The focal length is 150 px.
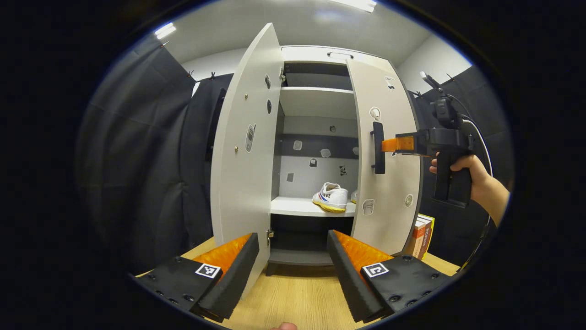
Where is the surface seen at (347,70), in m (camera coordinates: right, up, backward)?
(0.235, 0.458, -0.456)

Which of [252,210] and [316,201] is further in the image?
[316,201]

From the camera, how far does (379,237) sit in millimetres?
337

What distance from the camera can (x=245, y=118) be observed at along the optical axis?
0.229 meters

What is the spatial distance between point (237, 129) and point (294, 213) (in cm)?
32.3

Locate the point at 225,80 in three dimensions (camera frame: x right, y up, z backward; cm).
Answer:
(-53.2, 78.8, -90.3)

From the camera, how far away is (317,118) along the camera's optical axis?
67.5 cm

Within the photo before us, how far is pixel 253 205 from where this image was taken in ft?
0.959

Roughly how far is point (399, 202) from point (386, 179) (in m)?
0.104

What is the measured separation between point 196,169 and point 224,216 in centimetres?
86.3

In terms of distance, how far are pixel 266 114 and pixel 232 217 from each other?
0.277 metres

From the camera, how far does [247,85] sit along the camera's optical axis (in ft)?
0.692

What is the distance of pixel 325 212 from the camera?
41.0 cm

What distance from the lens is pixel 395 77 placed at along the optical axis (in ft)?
1.223

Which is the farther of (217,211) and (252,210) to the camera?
(252,210)

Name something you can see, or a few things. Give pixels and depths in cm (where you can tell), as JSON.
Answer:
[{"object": "white shoe cabinet", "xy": [315, 52]}, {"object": "black handle", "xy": [378, 147], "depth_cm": 32.2}, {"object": "wooden floor", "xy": [293, 298]}]

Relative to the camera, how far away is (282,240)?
555 mm

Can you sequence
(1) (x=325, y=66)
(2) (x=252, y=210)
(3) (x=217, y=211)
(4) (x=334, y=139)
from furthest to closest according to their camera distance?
1. (4) (x=334, y=139)
2. (1) (x=325, y=66)
3. (2) (x=252, y=210)
4. (3) (x=217, y=211)
